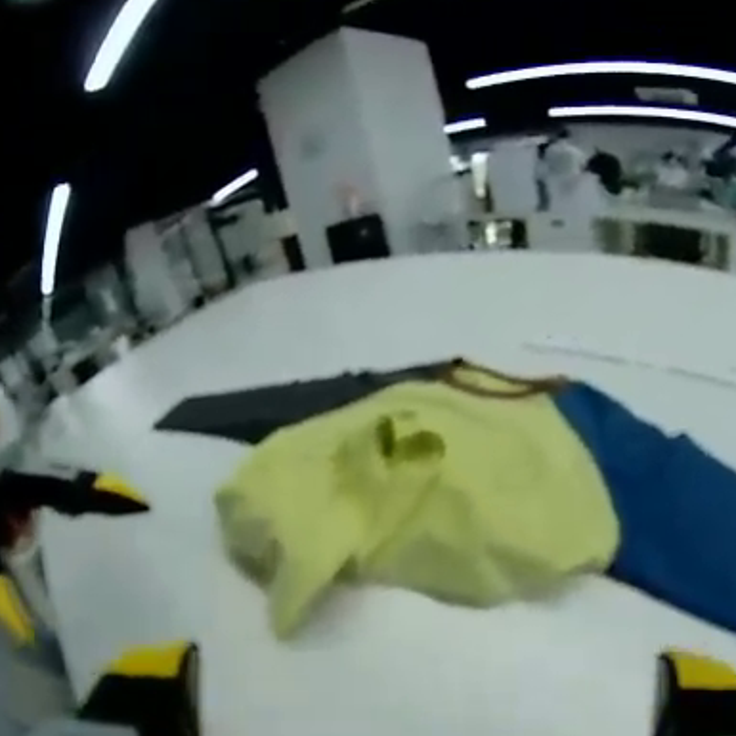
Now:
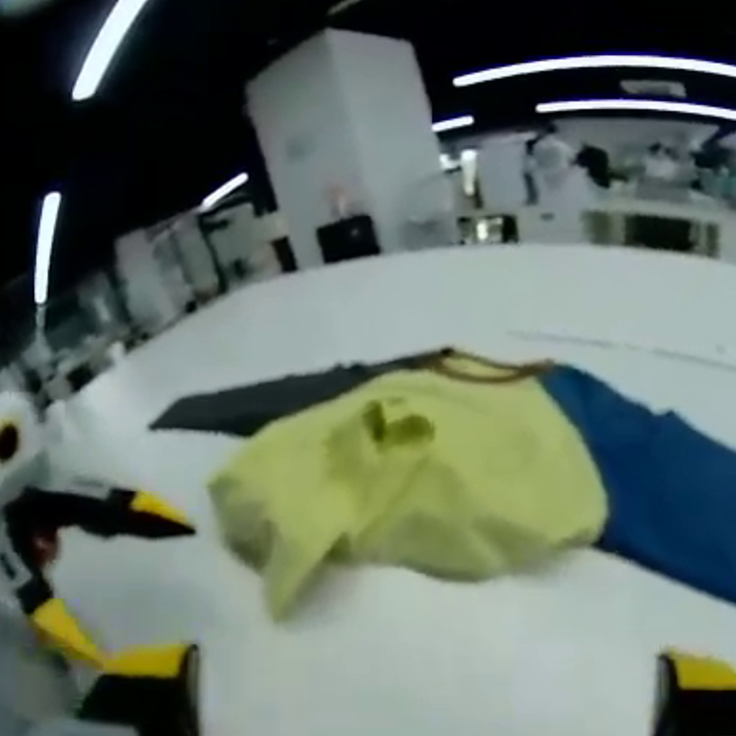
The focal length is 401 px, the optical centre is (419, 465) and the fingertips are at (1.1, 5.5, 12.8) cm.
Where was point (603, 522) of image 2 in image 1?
[613, 551]
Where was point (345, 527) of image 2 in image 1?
[353, 548]
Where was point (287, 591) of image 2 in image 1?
[293, 611]
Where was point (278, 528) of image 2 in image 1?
[284, 548]
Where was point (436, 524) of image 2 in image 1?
[446, 549]
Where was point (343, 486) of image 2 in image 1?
[352, 502]
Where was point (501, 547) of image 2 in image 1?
[511, 574]
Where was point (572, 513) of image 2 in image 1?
[583, 540]
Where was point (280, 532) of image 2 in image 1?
[286, 552]
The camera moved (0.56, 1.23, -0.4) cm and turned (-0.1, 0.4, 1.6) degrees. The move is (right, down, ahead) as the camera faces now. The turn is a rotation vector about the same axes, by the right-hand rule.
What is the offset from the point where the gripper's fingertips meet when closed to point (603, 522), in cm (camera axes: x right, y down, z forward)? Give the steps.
Match in image 1: (613, 551)
Lens distortion: too large to triangulate
Depth by eye ≈ 21.6 cm
Right of the camera ≈ 10.7 cm
Down from the camera ≈ 3.3 cm
From the fingertips = (right, down, depth) − fingertips = (10.7, 3.3, 21.6) − (1.1, 5.5, 12.8) = (9.6, -2.2, 8.8) cm
Would the fingertips close on that exact spot? no
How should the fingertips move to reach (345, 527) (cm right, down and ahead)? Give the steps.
Match in image 1: (353, 548)
Lens distortion: small
Without the rotation = (353, 548) rotated by (0.1, -0.4, -1.6) degrees = (352, 549)
Parallax in y = 549 − 527 = 22 px
Pixels from centre = 549 − 465 = 84 px
Depth = (focal length × move down − pixels from centre × move ahead) ÷ parallax = (401 × 1.23 − 84 × (-0.4)) ÷ 22 = (493.23 − (-33.6)) ÷ 22 = 526.83 ÷ 22 = 23.9 cm
Right of the camera = (x − centre x) × depth ÷ focal length = (345 − 419) × 23.9 ÷ 401 = -4.4 cm
Down from the camera = (y − centre y) × depth ÷ focal length = (527 − 465) × 23.9 ÷ 401 = 3.7 cm
From the fingertips = (right, down, depth) − fingertips = (-4.4, 3.7, 23.9) − (1.1, 5.5, 12.8) = (-5.5, -1.8, 11.1) cm
Would the fingertips close on that exact spot? no
